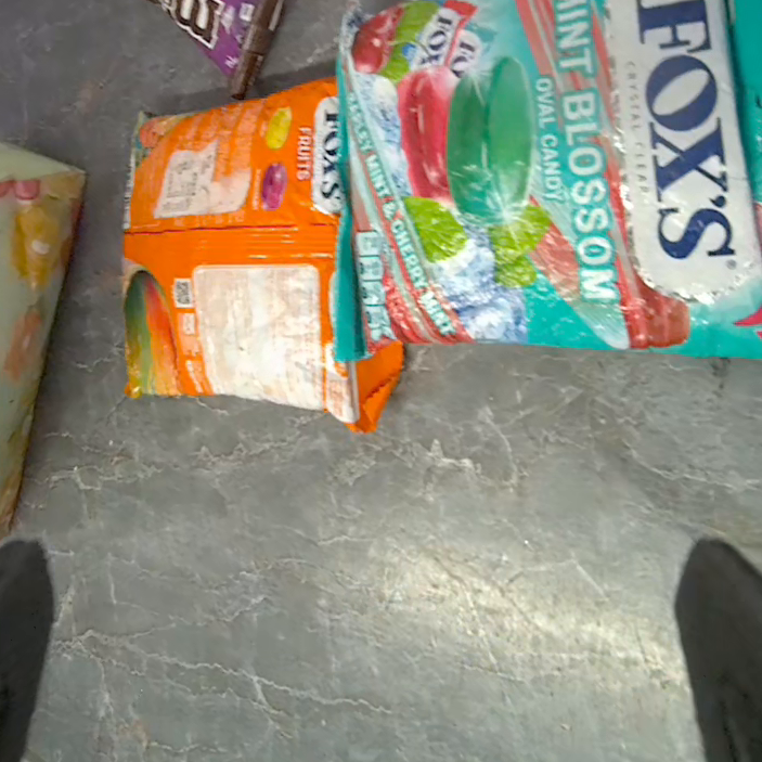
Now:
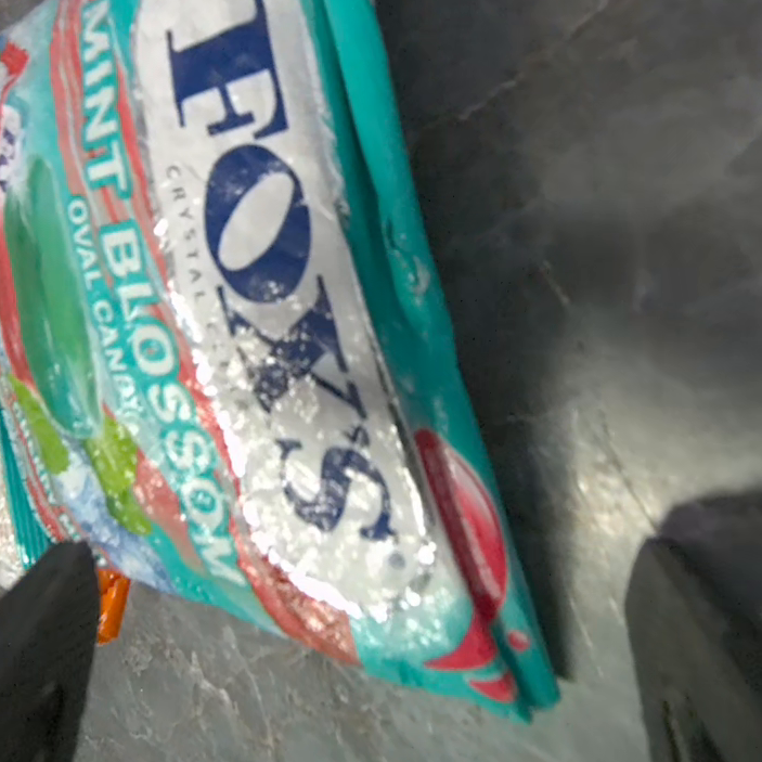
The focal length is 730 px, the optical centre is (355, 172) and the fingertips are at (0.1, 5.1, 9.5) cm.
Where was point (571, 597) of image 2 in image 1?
out of view
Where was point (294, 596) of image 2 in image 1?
[652, 297]
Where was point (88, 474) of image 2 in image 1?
[480, 253]
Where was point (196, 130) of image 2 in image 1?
[651, 45]
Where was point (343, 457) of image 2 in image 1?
[705, 214]
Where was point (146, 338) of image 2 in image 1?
[582, 154]
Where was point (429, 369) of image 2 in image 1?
out of view
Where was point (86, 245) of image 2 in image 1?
[547, 103]
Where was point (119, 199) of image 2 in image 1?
[585, 78]
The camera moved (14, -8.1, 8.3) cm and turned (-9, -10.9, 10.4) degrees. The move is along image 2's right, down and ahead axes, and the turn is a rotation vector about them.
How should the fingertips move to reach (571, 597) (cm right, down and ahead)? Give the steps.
Match in image 1: out of view, so can't triangulate
Depth ≈ 10.5 cm
Right of the camera ≈ 3.1 cm
Down from the camera ≈ 5.7 cm
Offset = (right, down, depth) - fingertips = (3.1, 5.7, 10.5) - (0.1, 5.1, 9.5) = (3.0, 0.6, 1.0) cm
Between the fingers? maybe
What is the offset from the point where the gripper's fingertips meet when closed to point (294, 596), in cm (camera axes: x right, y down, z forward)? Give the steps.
Match in image 1: (652, 297)
Lens distortion: small
With the camera's turn undone = (652, 297) rotated by (9, 10.9, -10.4) degrees = (835, 114)
Disparity in x = 835 - 294 = 541 px
Pixels from centre = 835 - 355 = 480 px
Depth = (focal length · move right - pixels from centre · move ahead) / disparity = (730 · 14 - 480 · 8.3) / 541 = (10220 - 3984) / 541 = 6236 / 541 = 11.5 cm
Right of the camera ≈ -1.0 cm
Down from the camera ≈ 6.3 cm
Offset = (right, down, depth) - fingertips = (-1.0, 6.3, 11.5) - (0.1, 5.1, 9.5) = (-1.1, 1.2, 2.0) cm
Between the fingers? no
